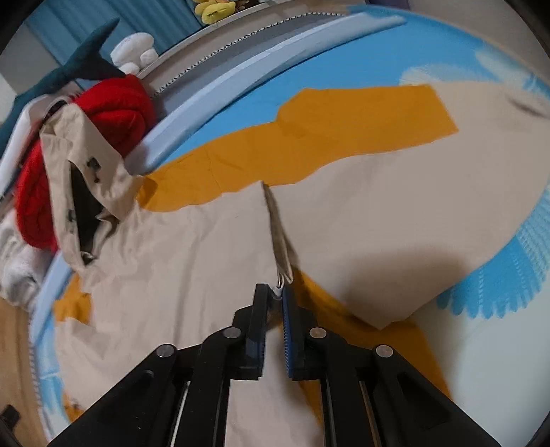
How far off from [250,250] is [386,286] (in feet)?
0.347

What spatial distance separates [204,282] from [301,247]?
0.301 ft

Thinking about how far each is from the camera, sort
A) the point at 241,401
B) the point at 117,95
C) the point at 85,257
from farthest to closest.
the point at 117,95 → the point at 85,257 → the point at 241,401

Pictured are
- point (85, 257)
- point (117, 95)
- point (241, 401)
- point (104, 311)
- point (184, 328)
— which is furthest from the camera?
point (117, 95)

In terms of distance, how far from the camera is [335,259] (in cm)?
14.6

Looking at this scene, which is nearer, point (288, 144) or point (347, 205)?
point (347, 205)

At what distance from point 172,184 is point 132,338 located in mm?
207

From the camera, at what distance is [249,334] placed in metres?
0.079

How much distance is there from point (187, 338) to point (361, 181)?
199 millimetres

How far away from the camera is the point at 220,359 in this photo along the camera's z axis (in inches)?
2.46

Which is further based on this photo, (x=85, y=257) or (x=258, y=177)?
(x=85, y=257)

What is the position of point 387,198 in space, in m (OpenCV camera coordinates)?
(0.086, -0.020, 0.152)

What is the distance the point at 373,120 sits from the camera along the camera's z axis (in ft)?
0.625

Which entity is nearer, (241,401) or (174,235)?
(241,401)

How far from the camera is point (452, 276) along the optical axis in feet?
0.352

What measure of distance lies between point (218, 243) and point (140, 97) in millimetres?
459

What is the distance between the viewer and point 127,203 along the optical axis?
256 millimetres

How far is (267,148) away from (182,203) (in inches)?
4.76

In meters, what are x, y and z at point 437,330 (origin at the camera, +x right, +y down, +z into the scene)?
(0.112, 0.071, 0.104)

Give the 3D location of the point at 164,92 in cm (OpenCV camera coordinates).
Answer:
(-42.5, -51.5, 66.2)

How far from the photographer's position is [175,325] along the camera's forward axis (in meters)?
0.169

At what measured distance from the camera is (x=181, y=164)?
29.1 cm

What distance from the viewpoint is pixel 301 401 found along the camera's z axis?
0.365ft
